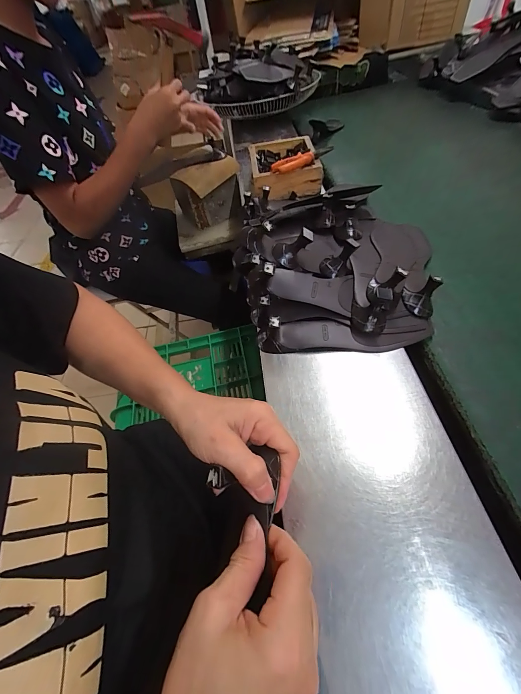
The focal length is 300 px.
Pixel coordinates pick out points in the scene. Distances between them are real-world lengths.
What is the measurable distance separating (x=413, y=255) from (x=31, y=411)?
547 millimetres

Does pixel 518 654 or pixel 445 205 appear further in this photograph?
pixel 445 205

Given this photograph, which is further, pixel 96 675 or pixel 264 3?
pixel 264 3

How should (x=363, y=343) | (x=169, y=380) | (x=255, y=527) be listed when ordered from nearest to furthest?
1. (x=255, y=527)
2. (x=169, y=380)
3. (x=363, y=343)

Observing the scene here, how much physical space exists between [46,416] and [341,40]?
76.07 inches

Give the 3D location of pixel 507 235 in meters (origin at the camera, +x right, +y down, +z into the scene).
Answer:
(0.457, -0.208, 0.569)

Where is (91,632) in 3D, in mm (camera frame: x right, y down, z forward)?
(-94, 159, 168)

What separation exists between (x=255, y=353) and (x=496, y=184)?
62.8cm

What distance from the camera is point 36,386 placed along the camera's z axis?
21.1 cm

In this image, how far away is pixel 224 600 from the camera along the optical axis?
7.17 inches

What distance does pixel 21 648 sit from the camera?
144 millimetres

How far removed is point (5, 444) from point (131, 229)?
803 millimetres

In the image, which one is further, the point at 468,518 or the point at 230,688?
the point at 468,518

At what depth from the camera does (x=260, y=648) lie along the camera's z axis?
160 millimetres

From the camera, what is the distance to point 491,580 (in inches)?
10.60

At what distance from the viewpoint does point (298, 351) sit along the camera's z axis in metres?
0.44

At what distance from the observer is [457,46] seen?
1.01 metres

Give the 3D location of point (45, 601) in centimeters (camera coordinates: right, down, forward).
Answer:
(-11.4, 13.4, 15.9)

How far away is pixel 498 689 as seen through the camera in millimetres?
231

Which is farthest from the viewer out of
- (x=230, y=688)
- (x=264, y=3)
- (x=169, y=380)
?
(x=264, y=3)

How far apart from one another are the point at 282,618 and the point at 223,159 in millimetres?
920

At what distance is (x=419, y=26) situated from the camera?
1.26m

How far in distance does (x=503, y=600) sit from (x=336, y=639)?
146 millimetres
